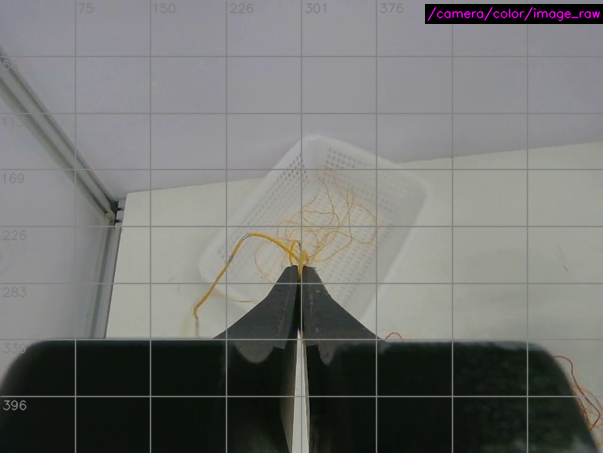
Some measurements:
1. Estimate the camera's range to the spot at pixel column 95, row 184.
I'd estimate 73.5 cm.
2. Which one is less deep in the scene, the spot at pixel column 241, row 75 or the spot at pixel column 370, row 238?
Pretty sure it's the spot at pixel column 241, row 75.
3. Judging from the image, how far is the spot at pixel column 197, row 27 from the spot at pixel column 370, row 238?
About 43.9 cm.
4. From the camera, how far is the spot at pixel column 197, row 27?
Depth: 50.2 cm.
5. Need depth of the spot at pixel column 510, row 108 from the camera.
69.1 cm.
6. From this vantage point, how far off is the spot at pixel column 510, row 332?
Its depth is about 59.3 cm.
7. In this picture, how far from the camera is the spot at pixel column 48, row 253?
I'd say 60.1 cm.
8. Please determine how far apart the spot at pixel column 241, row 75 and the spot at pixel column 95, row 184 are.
Somewhere around 37.7 cm.
